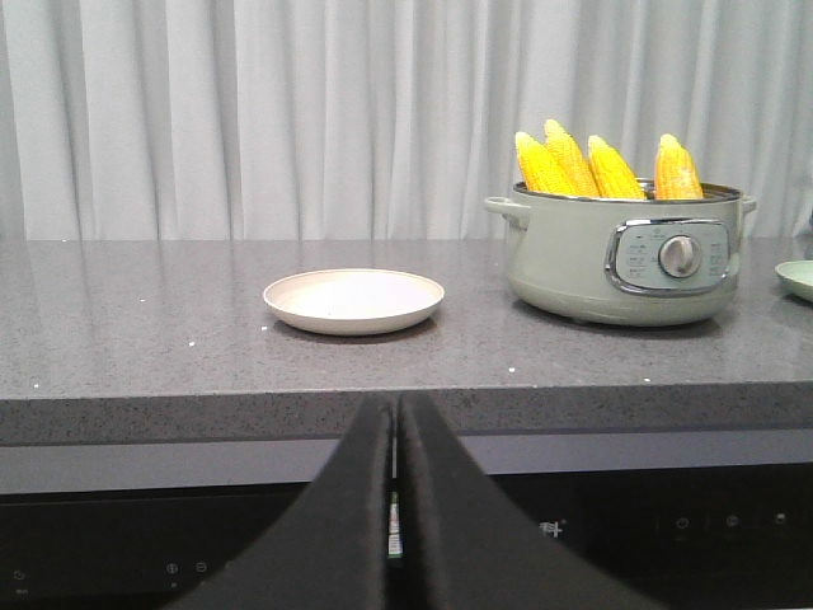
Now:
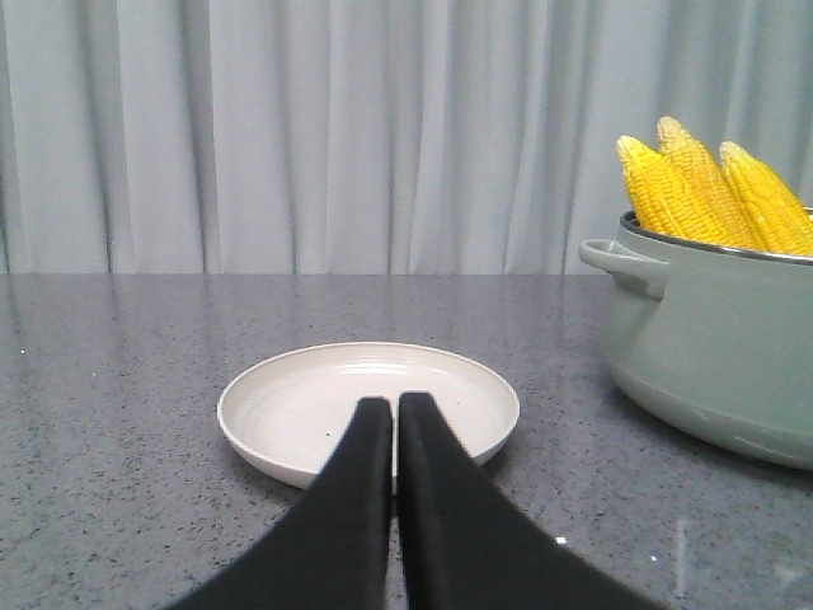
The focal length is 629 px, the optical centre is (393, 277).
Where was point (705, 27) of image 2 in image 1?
[606, 51]
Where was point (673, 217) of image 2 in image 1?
[544, 183]
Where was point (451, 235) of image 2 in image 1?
[419, 210]
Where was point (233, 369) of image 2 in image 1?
[263, 289]
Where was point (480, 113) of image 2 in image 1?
[439, 117]
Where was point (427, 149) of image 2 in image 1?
[399, 144]
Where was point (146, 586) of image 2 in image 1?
[235, 365]
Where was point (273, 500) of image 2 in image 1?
[299, 338]
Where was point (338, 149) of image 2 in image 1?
[332, 144]
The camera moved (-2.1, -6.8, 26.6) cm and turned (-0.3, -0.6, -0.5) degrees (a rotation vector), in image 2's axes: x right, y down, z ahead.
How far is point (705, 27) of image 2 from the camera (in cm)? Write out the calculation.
In image 1: (606, 51)
Lens distortion: small
Without the rotation = (606, 51) rotated by (0.3, 0.6, 0.5) degrees = (616, 48)
Disparity in x = 616 - 705 = -89 px
Pixels from centre = 616 - 393 = 223 px
Depth = (focal length * move right - pixels from centre * move ahead) / disparity = (629 * (-2.1) - 223 * 26.6) / (-89) = (-1320.9 - 5931.8) / (-89) = -7252.7 / (-89) = 81.5 cm
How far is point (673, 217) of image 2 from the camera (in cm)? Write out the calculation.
In image 1: (544, 183)
Lens distortion: small
Without the rotation = (544, 183) rotated by (0.3, 0.6, 0.5) degrees = (552, 181)
Disparity in x = 552 - 673 = -121 px
Pixels from centre = 552 - 393 = 159 px
Depth = (focal length * move right - pixels from centre * move ahead) / disparity = (629 * (-2.1) - 159 * 26.6) / (-121) = (-1320.9 - 4229.4) / (-121) = -5550.3 / (-121) = 45.9 cm
